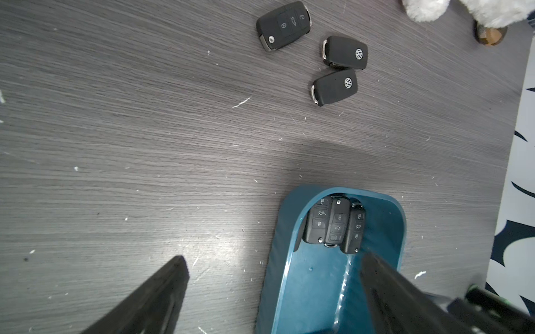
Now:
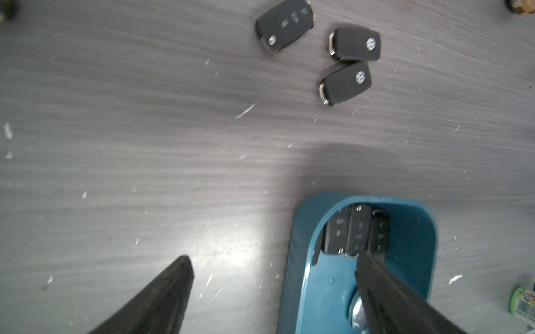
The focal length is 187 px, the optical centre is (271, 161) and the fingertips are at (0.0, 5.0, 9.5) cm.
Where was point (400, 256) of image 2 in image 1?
[373, 248]
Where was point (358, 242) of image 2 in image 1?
[336, 233]
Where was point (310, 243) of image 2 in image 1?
[293, 231]
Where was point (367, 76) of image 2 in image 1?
[353, 83]
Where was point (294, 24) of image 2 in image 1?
[292, 27]
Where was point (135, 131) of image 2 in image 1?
[134, 110]
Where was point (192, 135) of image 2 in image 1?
[189, 120]
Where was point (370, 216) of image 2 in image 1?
[349, 209]
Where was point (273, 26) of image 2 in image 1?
[273, 26]
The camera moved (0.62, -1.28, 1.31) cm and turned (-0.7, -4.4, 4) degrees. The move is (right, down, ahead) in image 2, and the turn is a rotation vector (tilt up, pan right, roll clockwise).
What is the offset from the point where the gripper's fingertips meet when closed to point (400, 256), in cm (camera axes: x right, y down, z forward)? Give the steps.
Same point in image 1: (373, 248)
Lens distortion: small
Corrected for the turn = (373, 248) rotated by (0.7, 4.4, -4) degrees = (398, 241)
Parallax in y = 241 - 256 = -15 px
Pixels from centre = 241 - 161 = 80 px
Depth = (focal length · move down - pixels from centre · move ahead) / parallax = (187 · (-1.28) - 80 · 1.31) / (-15) = (-239.36 - 104.8) / (-15) = -344.16 / (-15) = 22.9 cm
Right of the camera ≈ 15.8 cm
Down from the camera ≈ 10.9 cm
From the fingertips = (right, down, depth) - fingertips = (15.8, 10.9, 22.9) - (0.0, 5.0, 9.5) = (15.8, 5.9, 13.4) cm
Between the fingers? no
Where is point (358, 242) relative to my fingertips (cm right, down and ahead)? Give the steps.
Same point in image 1: (336, 233)
Lens distortion: small, but non-square pixels can throw off triangulation
Estimated depth ≈ 22.5 cm
Right of the camera ≈ 10.5 cm
Down from the camera ≈ 9.1 cm
From the fingertips = (right, down, depth) - fingertips = (10.5, 9.1, 22.5) - (0.0, 5.0, 9.5) = (10.5, 4.1, 13.0) cm
Between the fingers? no
